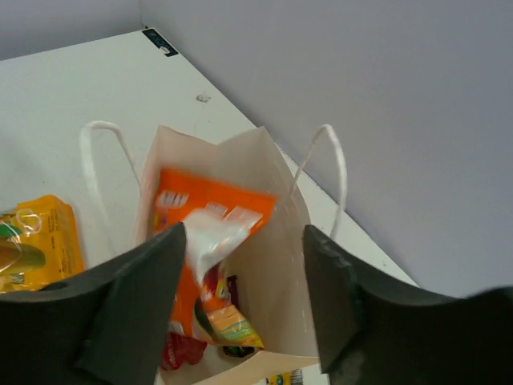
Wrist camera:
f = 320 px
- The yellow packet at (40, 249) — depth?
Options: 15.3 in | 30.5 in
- 15.3 in
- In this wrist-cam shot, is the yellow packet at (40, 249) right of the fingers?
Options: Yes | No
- No
